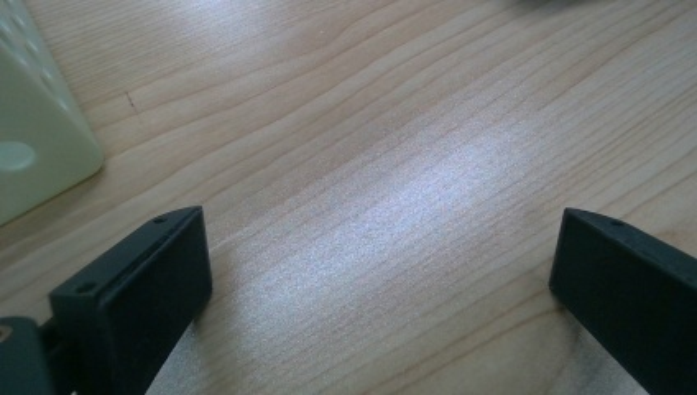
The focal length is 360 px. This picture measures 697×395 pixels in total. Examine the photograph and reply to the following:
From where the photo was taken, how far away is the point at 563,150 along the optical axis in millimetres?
118

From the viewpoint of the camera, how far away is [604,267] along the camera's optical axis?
7.2 centimetres

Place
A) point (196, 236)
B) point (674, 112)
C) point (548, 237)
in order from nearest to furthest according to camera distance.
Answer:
1. point (196, 236)
2. point (548, 237)
3. point (674, 112)

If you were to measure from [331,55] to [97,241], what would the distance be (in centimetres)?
10.2

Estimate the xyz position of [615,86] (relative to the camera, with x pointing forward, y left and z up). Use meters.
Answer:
(0.131, -0.099, 0.041)

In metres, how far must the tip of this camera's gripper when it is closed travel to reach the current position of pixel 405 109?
0.04

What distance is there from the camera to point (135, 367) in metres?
0.06

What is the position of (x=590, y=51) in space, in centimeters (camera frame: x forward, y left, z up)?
(13.9, -9.5, 5.7)

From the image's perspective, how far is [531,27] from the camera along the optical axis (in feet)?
0.48

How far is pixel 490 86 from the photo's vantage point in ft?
0.43

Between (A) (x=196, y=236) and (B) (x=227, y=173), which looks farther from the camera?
(B) (x=227, y=173)

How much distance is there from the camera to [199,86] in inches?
5.21

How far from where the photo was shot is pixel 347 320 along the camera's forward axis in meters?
0.10

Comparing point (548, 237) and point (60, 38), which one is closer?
point (548, 237)

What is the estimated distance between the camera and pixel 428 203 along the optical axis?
110 mm

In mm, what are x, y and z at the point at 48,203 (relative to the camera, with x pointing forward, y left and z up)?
(111, 94, -2)

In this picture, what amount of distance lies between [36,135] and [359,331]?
0.327ft

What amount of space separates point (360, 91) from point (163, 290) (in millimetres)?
93

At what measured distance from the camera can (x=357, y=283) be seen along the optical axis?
0.325 feet

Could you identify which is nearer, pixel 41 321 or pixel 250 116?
pixel 41 321

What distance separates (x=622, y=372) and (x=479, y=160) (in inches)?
2.66

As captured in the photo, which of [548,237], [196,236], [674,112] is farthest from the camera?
[674,112]

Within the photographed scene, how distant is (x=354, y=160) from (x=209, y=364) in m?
0.07

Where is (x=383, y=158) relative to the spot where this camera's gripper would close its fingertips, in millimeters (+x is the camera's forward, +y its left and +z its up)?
(4, -2, 20)

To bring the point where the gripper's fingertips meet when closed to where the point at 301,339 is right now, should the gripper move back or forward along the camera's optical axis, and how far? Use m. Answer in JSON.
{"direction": "back", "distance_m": 0.021}

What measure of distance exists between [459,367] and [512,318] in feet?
0.06

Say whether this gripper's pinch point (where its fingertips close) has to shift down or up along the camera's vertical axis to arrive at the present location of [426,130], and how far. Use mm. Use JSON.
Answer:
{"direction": "up", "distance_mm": 30}
